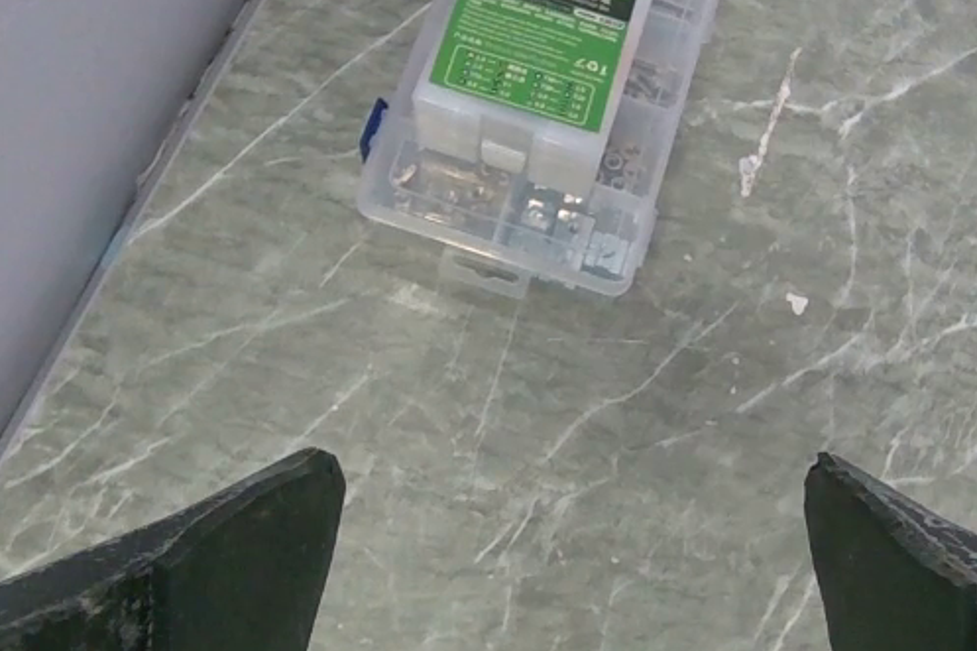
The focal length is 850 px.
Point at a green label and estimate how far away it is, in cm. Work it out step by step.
Location: (539, 20)
Edges: (455, 8), (620, 62)
Size in the image = √((620 - 455)² + (62 - 8)²) = 174 px
True size ≈ 7.5 cm
Distance from the camera = focal length × true size / size in the image = 850 × 7.5 / 174 = 36.6 cm
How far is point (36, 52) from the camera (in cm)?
34.0
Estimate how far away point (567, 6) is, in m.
0.377
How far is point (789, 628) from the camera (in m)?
0.411
